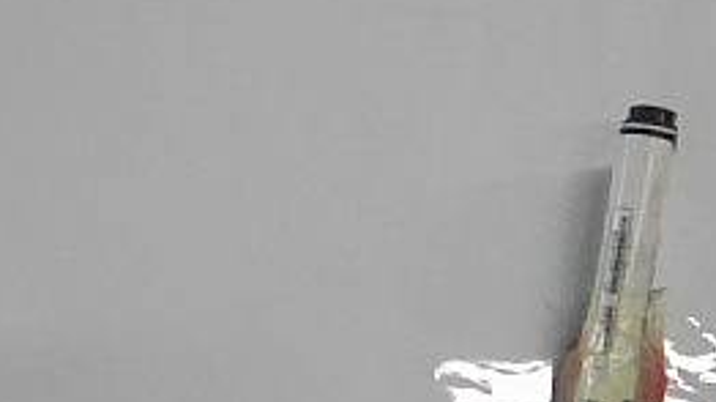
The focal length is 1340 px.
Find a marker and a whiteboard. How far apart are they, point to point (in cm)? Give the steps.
Marker: pixel (613, 356), depth ≈ 35.5 cm
Whiteboard: pixel (80, 91), depth ≈ 38.0 cm
Gap across the image ≈ 16.3 cm
Depth gap = 38.0 − 35.5 = 2.5 cm
Straight-line distance = √(gap across the image² + depth gap²) = √(16.3² + 2.5²) = 16.5 cm
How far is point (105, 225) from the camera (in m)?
0.38
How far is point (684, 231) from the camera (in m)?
0.39
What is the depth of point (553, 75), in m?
0.39
